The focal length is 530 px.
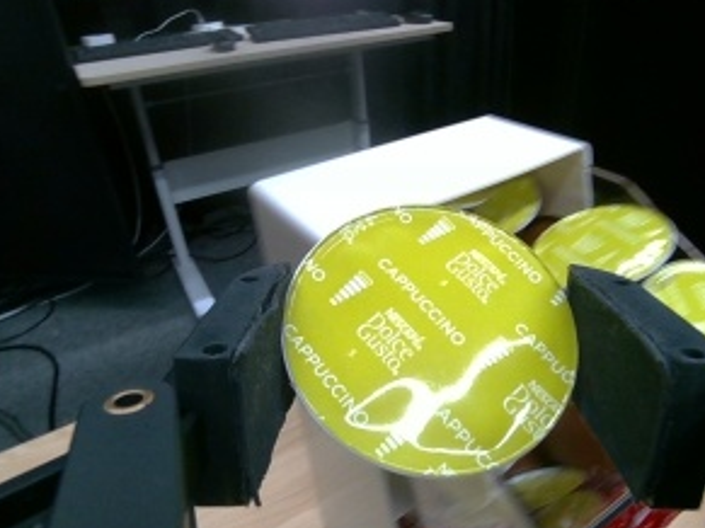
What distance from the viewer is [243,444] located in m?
0.072

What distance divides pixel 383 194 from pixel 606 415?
0.442 feet

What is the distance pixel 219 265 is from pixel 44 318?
557mm

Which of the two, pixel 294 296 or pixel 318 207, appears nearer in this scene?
pixel 294 296

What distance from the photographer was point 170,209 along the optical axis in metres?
1.722

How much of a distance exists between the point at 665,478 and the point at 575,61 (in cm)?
174.6

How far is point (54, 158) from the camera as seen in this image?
4.617ft

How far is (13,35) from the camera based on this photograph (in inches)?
48.65

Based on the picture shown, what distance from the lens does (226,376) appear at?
0.225 ft

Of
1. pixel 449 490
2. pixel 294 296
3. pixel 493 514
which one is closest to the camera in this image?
pixel 294 296

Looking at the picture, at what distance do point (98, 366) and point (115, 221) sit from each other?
406mm

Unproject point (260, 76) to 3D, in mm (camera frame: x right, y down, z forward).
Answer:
(-303, -621, 1766)

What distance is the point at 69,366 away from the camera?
1.482 metres

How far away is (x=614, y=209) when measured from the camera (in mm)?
217

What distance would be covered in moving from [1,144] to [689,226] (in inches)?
72.86

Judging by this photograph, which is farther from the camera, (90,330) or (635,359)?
(90,330)

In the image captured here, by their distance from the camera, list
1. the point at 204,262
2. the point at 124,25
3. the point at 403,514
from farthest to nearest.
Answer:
the point at 204,262, the point at 124,25, the point at 403,514

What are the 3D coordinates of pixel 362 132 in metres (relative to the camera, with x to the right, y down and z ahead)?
(0.036, -0.461, 1.850)

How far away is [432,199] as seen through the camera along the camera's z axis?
0.647ft

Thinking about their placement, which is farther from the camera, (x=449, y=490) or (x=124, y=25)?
(x=124, y=25)

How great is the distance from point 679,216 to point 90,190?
162.2cm

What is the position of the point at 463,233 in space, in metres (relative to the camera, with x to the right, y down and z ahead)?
(0.021, -0.006, 0.099)

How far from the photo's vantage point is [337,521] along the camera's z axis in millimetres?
312
